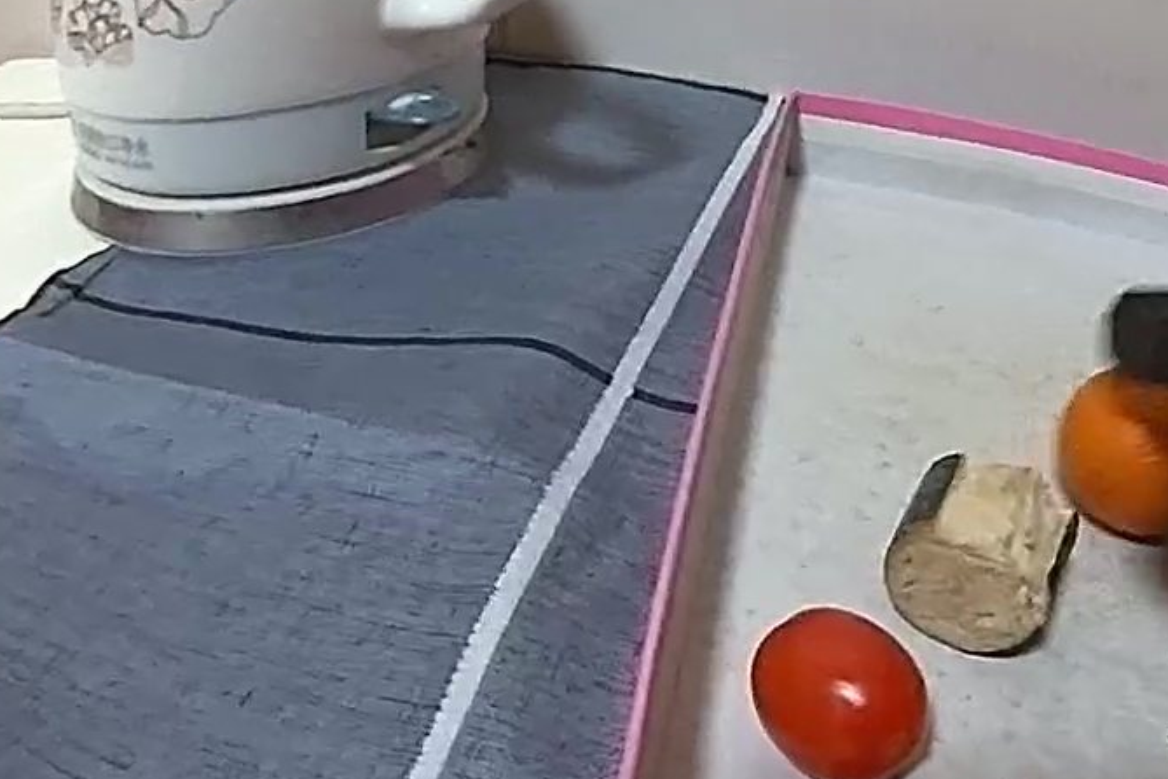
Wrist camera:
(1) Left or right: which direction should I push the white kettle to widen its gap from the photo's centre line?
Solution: left
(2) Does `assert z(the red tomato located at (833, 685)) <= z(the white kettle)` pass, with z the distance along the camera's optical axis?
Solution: yes
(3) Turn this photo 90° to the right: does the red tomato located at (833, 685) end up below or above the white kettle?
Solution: below
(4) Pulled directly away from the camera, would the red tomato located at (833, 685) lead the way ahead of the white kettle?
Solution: no
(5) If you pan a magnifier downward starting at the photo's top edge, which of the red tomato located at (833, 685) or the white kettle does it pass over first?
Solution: the white kettle
